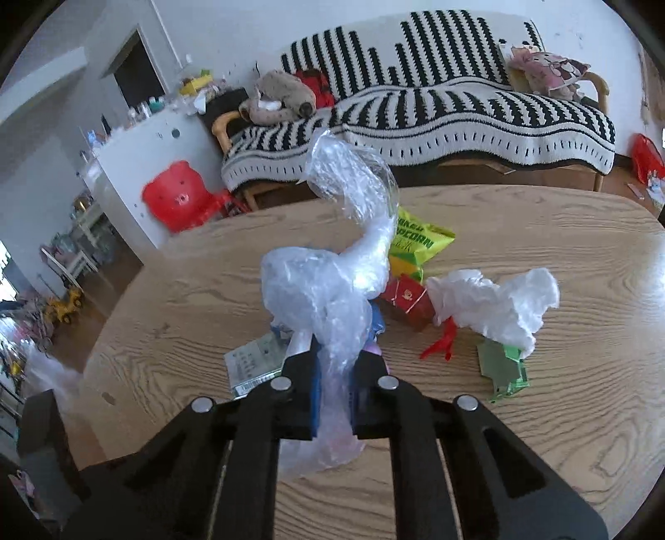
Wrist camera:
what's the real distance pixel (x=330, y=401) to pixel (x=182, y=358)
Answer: 283 mm
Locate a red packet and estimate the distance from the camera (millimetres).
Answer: (x=407, y=297), 178 mm
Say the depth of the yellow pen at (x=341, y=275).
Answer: not in the image
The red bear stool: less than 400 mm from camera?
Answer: no
